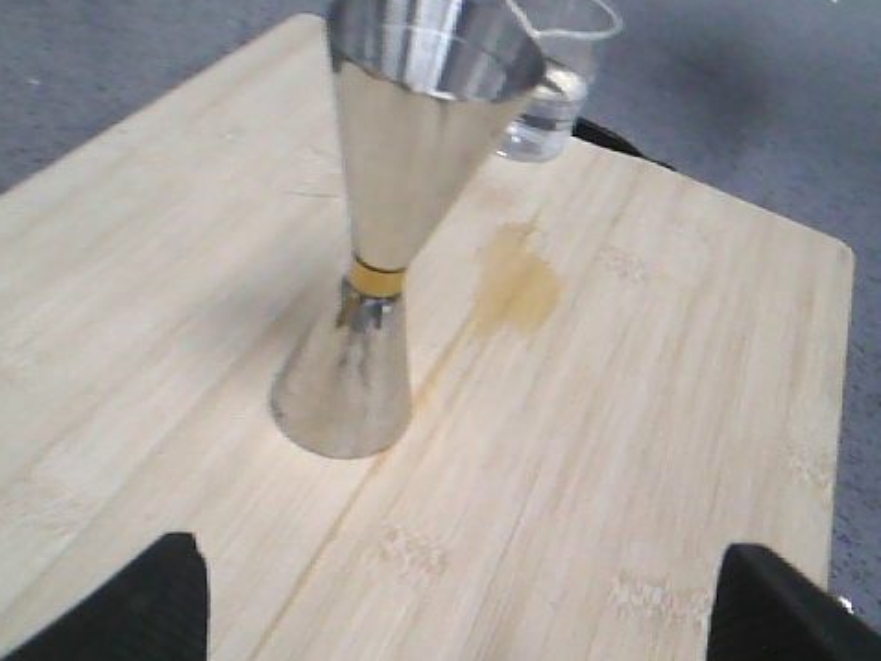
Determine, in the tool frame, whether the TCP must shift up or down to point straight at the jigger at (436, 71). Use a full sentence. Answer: In the end effector's frame, the vertical direction toward the jigger at (436, 71) is up.
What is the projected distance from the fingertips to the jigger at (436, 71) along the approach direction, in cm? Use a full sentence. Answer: The gripper's remaining advance to be level with the jigger at (436, 71) is 12.3 cm.
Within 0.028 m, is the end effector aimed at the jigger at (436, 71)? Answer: No
